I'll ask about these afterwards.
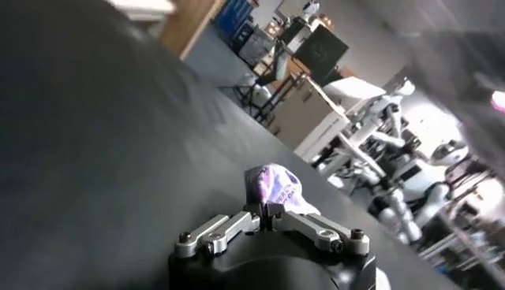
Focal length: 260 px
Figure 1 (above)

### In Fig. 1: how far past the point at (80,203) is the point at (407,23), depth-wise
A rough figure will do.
573 cm

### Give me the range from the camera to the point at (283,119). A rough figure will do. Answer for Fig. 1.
170 cm

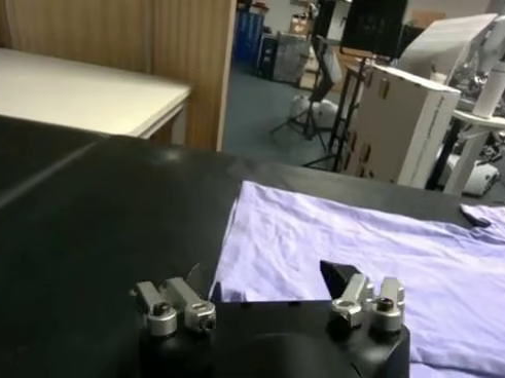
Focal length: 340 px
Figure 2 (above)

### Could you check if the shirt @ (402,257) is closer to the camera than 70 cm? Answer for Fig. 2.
Yes

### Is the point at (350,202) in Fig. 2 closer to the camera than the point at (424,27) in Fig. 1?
Yes

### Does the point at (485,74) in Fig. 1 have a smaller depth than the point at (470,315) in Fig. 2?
No

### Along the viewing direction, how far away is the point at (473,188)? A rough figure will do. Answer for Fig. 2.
262 cm

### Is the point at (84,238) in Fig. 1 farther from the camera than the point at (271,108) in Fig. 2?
No

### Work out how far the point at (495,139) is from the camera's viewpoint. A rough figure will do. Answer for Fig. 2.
203 cm

